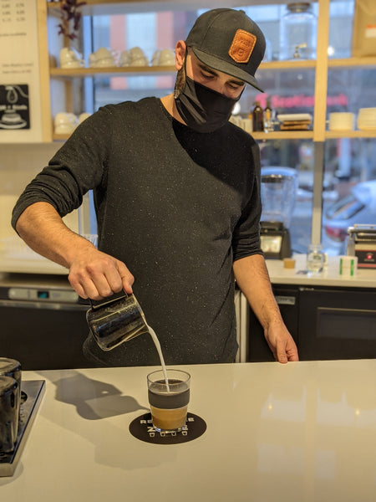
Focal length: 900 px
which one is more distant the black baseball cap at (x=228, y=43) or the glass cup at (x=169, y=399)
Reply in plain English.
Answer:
Depth comparison of the black baseball cap at (x=228, y=43) and the glass cup at (x=169, y=399): the farther is the black baseball cap.
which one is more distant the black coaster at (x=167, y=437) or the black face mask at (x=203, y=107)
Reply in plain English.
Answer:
Depth comparison of the black coaster at (x=167, y=437) and the black face mask at (x=203, y=107): the farther is the black face mask.
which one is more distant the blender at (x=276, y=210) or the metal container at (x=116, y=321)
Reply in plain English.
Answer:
Depth comparison of the blender at (x=276, y=210) and the metal container at (x=116, y=321): the farther is the blender.
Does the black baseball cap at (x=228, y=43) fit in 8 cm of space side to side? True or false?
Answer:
False
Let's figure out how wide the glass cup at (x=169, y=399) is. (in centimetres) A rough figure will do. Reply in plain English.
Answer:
A grasp on the glass cup at (x=169, y=399) requires a jaw opening of about 8 cm.
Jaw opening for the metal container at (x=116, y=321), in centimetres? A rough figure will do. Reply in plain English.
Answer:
A gripper closing on the metal container at (x=116, y=321) needs an opening of about 9 cm.
